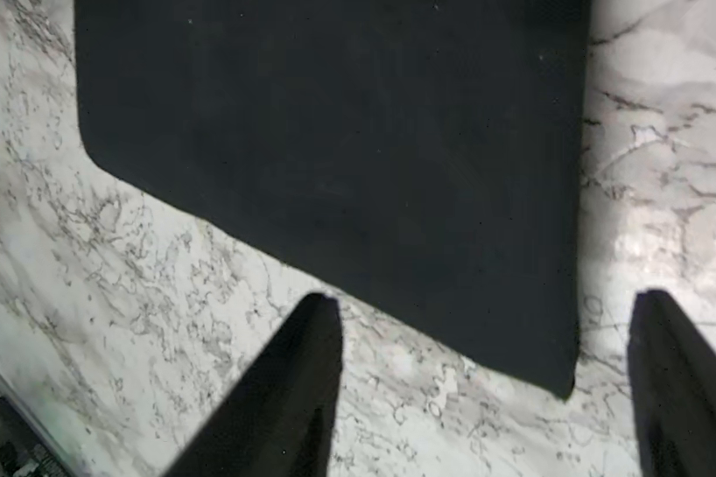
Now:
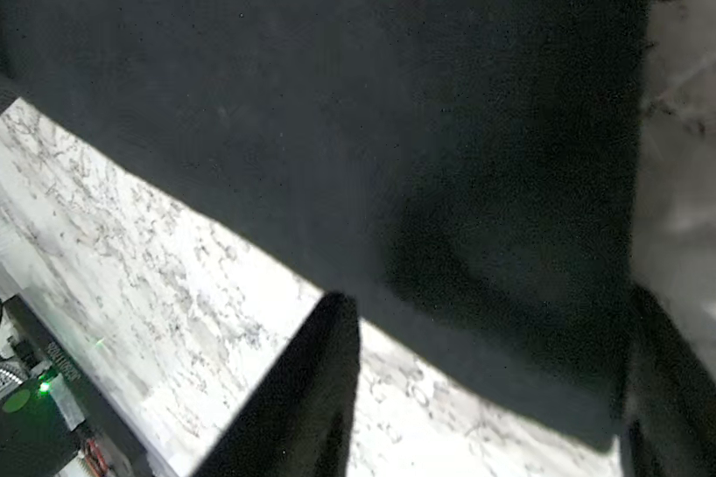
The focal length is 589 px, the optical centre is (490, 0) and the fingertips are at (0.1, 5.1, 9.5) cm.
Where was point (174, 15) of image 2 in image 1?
[305, 130]
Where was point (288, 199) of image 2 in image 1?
[366, 245]
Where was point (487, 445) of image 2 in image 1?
[485, 440]
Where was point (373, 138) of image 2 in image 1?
[431, 200]
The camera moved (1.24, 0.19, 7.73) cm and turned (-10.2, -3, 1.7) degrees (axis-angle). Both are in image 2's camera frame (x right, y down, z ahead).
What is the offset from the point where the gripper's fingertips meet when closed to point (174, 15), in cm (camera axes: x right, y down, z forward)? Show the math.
Match in image 1: (305, 130)
Lens distortion: small
Corrected for the turn = (305, 130) rotated by (10.2, 3, -1.7) degrees = (345, 27)
Disparity in x = 345 − 174 = 171 px
Pixels from centre = 345 − 490 = -145 px
Depth = (focal length × move right − pixels from centre × move ahead) ÷ disparity = (589 × 1.24 − (-145) × 7.73) ÷ 171 = (730.36 − (-1120.85)) ÷ 171 = 1851.21 ÷ 171 = 10.8 cm
Right of the camera = (x − centre x) × depth ÷ focal length = (174 − 490) × 10.8 ÷ 589 = -5.8 cm
Down from the camera = (y − centre y) × depth ÷ focal length = (15 − 0) × 10.8 ÷ 589 = 0.3 cm
From the fingertips = (right, down, depth) − fingertips = (-5.8, 0.3, 10.8) − (0.1, 5.1, 9.5) = (-5.9, -4.8, 1.3) cm
Between the fingers? no
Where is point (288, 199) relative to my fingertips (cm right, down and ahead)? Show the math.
Match in image 1: (366, 245)
Lens distortion: small
Corrected for the turn = (366, 245) rotated by (10.2, 3, -1.7) degrees = (409, 131)
Disparity in x = 409 − 288 = 121 px
Pixels from centre = 409 − 490 = -81 px
Depth = (focal length × move right − pixels from centre × move ahead) ÷ disparity = (589 × 1.24 − (-81) × 7.73) ÷ 121 = (730.36 − (-626.13)) ÷ 121 = 1356.49 ÷ 121 = 11.2 cm
Right of the camera ≈ -3.8 cm
Down from the camera ≈ 3.5 cm
From the fingertips = (right, down, depth) − fingertips = (-3.8, 3.5, 11.2) − (0.1, 5.1, 9.5) = (-3.9, -1.6, 1.7) cm
Between the fingers? no
